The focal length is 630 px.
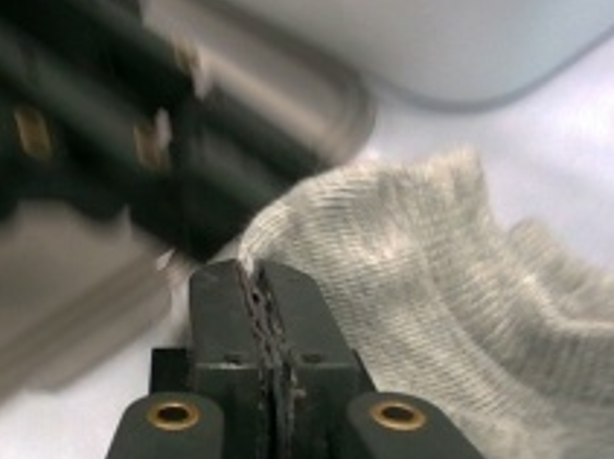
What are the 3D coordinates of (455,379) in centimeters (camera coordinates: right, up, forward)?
(2.2, -2.3, 10.1)

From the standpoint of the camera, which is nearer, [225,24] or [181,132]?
[181,132]

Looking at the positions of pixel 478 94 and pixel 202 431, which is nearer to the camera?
pixel 202 431

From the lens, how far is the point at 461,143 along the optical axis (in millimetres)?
201

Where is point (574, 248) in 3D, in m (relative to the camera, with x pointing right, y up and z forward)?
(0.066, -0.005, 0.173)

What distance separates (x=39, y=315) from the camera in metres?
0.159

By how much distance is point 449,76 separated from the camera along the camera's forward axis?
0.200 metres

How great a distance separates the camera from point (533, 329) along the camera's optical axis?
99mm

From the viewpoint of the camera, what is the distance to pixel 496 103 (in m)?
0.212

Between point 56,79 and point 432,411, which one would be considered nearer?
point 432,411

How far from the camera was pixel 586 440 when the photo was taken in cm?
10.4

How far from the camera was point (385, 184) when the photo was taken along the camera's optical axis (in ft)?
0.321

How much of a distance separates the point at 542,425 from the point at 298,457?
0.148 feet

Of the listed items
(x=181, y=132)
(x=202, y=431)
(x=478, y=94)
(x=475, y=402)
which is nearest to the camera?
(x=202, y=431)

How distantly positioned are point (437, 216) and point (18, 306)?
4.60 inches

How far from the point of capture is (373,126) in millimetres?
208

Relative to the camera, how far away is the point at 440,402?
10.0 centimetres

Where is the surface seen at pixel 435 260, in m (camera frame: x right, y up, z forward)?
(0.019, -0.005, 0.103)

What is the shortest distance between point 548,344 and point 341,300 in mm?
30

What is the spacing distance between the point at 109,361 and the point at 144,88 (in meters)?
0.068

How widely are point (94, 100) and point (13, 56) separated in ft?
0.050

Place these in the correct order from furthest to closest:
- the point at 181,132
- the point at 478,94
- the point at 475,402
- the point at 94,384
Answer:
1. the point at 478,94
2. the point at 94,384
3. the point at 181,132
4. the point at 475,402
